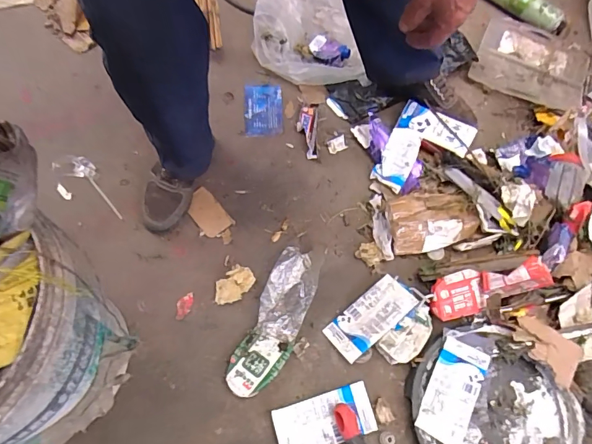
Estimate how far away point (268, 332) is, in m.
0.767
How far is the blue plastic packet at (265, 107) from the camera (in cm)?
100.8
